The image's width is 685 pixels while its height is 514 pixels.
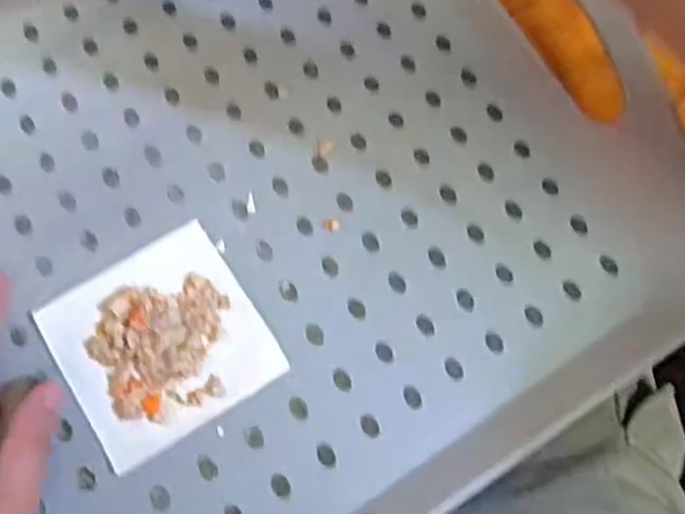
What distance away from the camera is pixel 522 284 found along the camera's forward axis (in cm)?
32.3

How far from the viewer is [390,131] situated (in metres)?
0.330

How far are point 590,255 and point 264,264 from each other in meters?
0.143

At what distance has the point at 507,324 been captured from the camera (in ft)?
1.042

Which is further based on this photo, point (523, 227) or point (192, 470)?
point (523, 227)

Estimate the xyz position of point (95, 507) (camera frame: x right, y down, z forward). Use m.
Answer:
(-0.095, 0.094, 0.287)

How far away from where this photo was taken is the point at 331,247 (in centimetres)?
31.7

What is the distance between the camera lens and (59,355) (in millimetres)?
293

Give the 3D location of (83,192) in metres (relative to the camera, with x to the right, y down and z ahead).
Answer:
(-0.114, -0.029, 0.308)

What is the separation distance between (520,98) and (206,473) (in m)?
0.213

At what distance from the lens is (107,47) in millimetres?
321

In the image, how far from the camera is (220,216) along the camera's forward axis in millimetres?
313

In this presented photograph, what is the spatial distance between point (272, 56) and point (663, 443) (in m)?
0.373

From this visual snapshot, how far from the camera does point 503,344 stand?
1.037ft

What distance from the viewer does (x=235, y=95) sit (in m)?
0.324

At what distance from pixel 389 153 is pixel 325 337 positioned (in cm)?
8.7

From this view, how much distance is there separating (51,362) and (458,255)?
17.6cm

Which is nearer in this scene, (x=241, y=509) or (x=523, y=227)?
(x=241, y=509)

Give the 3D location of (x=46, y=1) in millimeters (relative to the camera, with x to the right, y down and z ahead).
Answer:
(-141, -122, 319)

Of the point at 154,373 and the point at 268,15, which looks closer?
the point at 154,373

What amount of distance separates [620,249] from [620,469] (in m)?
0.212
